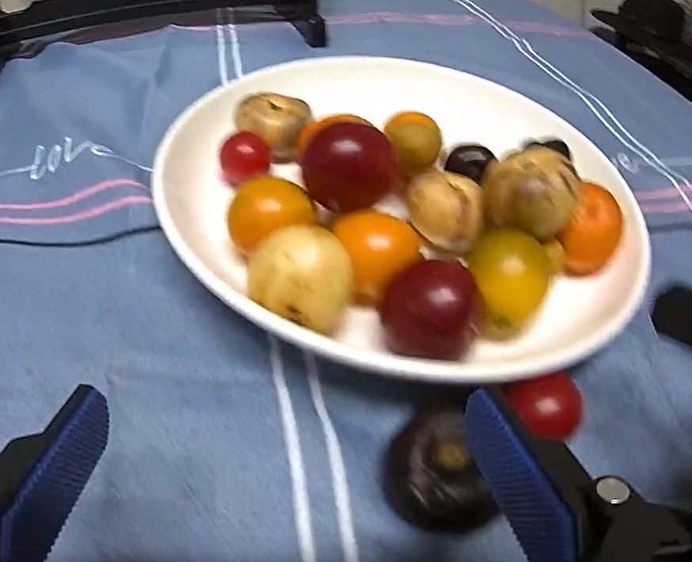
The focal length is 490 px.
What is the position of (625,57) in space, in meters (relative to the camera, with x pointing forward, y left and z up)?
(0.524, -0.386, 0.287)

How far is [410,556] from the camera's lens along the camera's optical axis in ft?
0.454

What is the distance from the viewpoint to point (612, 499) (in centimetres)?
7.1

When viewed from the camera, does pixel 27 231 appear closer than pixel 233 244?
No

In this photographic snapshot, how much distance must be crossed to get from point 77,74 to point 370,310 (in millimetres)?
340

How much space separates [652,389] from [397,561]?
0.138m

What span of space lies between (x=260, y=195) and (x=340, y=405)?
8.8 centimetres

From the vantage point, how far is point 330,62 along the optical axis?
1.015 feet

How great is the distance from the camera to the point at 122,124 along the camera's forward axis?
0.292 metres

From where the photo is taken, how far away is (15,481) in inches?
2.61

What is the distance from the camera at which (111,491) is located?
138 mm

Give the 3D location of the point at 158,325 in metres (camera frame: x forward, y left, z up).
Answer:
(0.189, 0.077, -0.019)

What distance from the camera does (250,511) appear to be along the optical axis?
143mm

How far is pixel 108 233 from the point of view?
0.220m

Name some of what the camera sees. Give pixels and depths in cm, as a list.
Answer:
- small red fruit [547,406]: 15.6 cm
- dark purple fruit [432,489]: 13.7 cm
- blue striped tablecloth [127,386]: 16.7 cm

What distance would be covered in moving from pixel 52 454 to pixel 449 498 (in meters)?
0.110

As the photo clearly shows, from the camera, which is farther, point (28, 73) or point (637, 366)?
point (28, 73)

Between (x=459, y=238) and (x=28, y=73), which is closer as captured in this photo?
(x=459, y=238)
